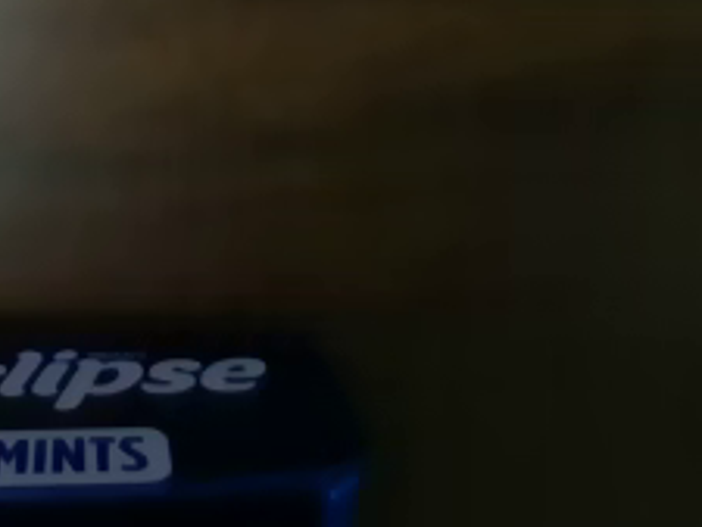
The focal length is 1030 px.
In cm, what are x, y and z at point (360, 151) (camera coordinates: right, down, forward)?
(0.0, -0.9, 8.5)

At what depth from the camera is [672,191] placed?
0.09 meters

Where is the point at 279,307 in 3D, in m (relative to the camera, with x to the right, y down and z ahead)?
(-0.006, 0.004, 0.088)

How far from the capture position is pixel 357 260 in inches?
3.48

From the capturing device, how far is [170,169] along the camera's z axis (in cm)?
8.1

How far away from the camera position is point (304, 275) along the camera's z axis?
0.09m

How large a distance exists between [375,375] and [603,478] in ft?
0.09

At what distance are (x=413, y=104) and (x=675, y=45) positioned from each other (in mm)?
21

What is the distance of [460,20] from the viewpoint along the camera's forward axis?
0.275 feet

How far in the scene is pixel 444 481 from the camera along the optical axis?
3.92 inches

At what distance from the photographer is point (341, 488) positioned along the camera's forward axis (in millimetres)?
65

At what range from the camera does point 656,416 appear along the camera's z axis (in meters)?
0.10

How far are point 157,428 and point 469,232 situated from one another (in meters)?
0.04

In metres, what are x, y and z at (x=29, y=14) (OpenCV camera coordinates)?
(-0.024, -0.019, 0.073)

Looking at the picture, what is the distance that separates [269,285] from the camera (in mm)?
87

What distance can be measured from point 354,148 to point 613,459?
0.135 ft

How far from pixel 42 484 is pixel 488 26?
49mm
